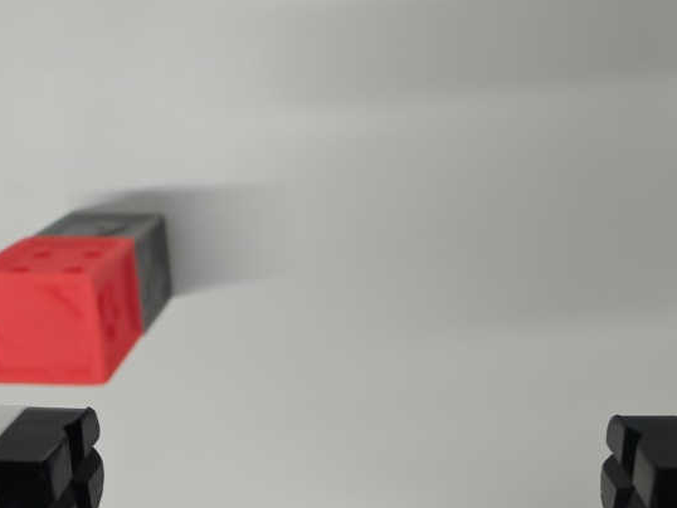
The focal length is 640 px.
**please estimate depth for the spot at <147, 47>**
35.6 centimeters

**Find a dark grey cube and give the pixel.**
<155, 267>

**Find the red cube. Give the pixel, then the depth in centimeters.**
<54, 311>, 28.6 centimeters

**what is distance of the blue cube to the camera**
I can't tell, because I don't see any blue cube.

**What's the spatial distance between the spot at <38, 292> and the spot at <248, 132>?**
14.3 centimeters

